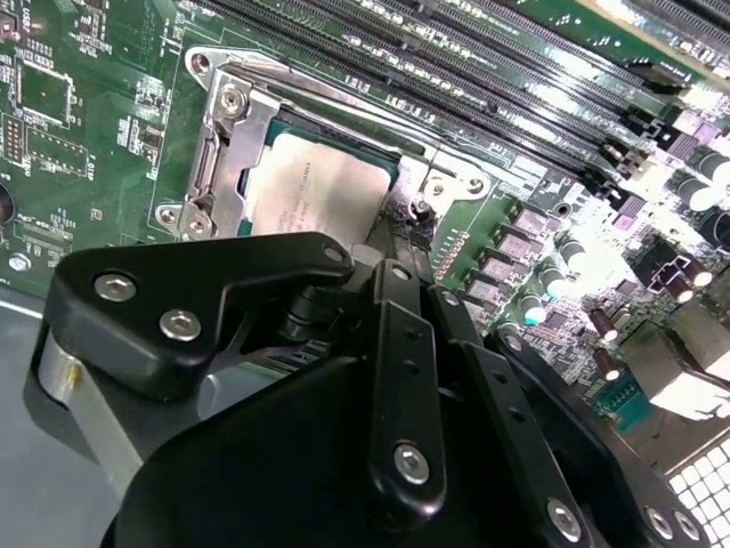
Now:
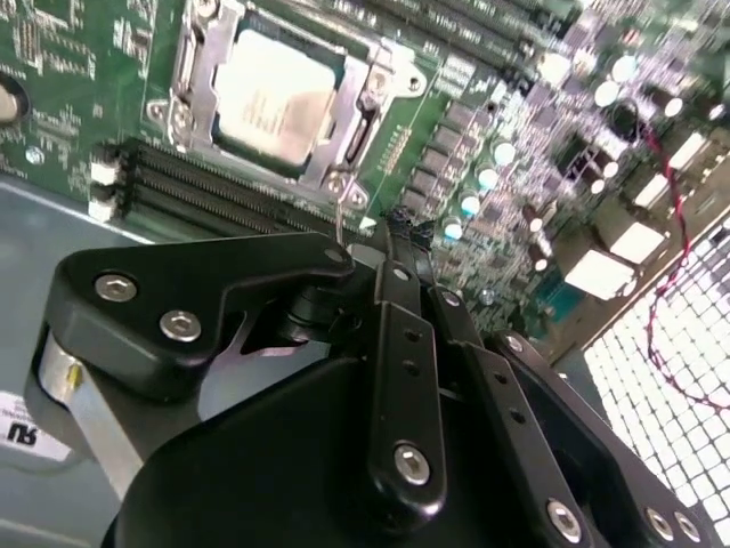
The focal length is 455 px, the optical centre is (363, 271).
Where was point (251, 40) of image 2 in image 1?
[287, 143]
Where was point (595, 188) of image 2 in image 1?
[683, 298]
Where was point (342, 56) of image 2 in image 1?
[396, 157]
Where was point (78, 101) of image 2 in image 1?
[72, 203]
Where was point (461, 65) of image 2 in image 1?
[531, 166]
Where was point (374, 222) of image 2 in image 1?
hidden
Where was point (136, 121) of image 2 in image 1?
[142, 225]
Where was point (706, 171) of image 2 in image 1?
out of view
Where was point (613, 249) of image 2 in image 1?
[708, 370]
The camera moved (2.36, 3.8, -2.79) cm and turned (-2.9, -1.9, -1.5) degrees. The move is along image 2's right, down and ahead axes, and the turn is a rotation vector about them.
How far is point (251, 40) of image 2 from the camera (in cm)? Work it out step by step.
Same point in image 1: (287, 143)
Lens distortion: small
With the camera's turn undone = (287, 143) rotated by (2.9, 1.9, 1.5) degrees = (305, 117)
Disparity in y = 117 - 40 = 77 px
Pixels from centre = 117 - 271 = -154 px
Depth = (focal length × move down - pixels from centre × move ahead) / disparity = (455 × 3.8 - (-154) × (-2.79)) / 77 = (1729 - 429.66) / 77 = 1299.34 / 77 = 16.9 cm
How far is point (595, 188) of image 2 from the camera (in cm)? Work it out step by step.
Same point in image 1: (683, 298)
Lens distortion: small
With the camera's turn undone = (683, 298) rotated by (2.9, 1.9, 1.5) degrees = (705, 284)
Disparity in x = 705 - 595 = 110 px
Pixels from centre = 705 - 363 = 342 px
Depth = (focal length × move right - pixels from centre × move ahead) / disparity = (455 × 2.36 - 342 × (-2.79)) / 110 = (1073.8 - (-954.18)) / 110 = 2027.98 / 110 = 18.4 cm
